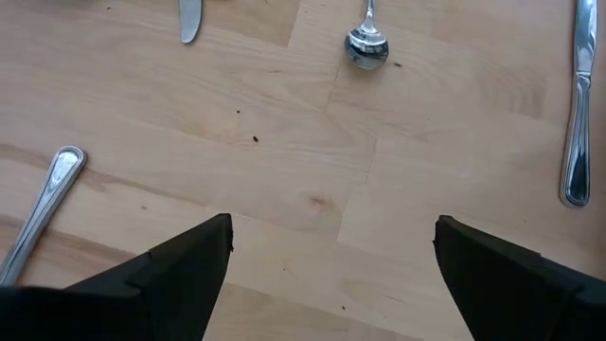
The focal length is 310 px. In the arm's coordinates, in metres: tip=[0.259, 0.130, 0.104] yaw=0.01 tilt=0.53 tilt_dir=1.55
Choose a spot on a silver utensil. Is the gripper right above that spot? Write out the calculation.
Silver utensil: at (70, 156)
Where the gripper would land: (316, 224)
Error right in the image ≈ -0.181 m
Error up in the image ≈ 0.047 m
Image right, in the arm's axes = (cos(yaw), sin(yaw)) = (cos(0.01), sin(0.01)) = (1.000, 0.010)
Image up, in the arm's axes = (-sin(yaw), cos(yaw)) = (-0.010, 1.000)
Move = error right × image right + error up × image up = -0.181 × (1.000, 0.010) + 0.047 × (-0.010, 1.000) = (-0.181, 0.045) m
Goal = tip + move = (0.259, 0.130) + (-0.181, 0.045) = (0.078, 0.175) m
Distance to move = √((-0.181)² + 0.045²) = 0.187 m
Lined up (within 0.02 m)? 0.187 ≥ 0.02, so no
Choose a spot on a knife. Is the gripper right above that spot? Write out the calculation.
Knife: at (187, 20)
Where the gripper would land: (316, 224)
Error right in the image ≈ -0.105 m
Error up in the image ≈ 0.165 m
Image right, in the arm's axes = (cos(yaw), sin(yaw)) = (cos(0.01), sin(0.01)) = (1.000, 0.010)
Image up, in the arm's axes = (-sin(yaw), cos(yaw)) = (-0.010, 1.000)
Move = error right × image right + error up × image up = -0.105 × (1.000, 0.010) + 0.165 × (-0.010, 1.000) = (-0.107, 0.164) m
Goal = tip + move = (0.259, 0.130) + (-0.107, 0.164) = (0.152, 0.294) m
Distance to move = √((-0.107)² + 0.164²) = 0.196 m
Lined up (within 0.02 m)? 0.196 ≥ 0.02, so no
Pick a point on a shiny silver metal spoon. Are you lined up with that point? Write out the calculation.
Shiny silver metal spoon: at (366, 46)
Where the gripper would land: (316, 224)
Error right in the image ≈ 0.041 m
Error up in the image ≈ 0.140 m
Image right, in the arm's axes = (cos(yaw), sin(yaw)) = (cos(0.01), sin(0.01)) = (1.000, 0.010)
Image up, in the arm's axes = (-sin(yaw), cos(yaw)) = (-0.010, 1.000)
Move = error right × image right + error up × image up = 0.041 × (1.000, 0.010) + 0.140 × (-0.010, 1.000) = (0.040, 0.140) m
Goal = tip + move = (0.259, 0.130) + (0.040, 0.140) = (0.299, 0.270) m
Distance to move = √(0.040² + 0.140²) = 0.146 m
Lined up (within 0.02 m)? 0.146 ≥ 0.02, so no
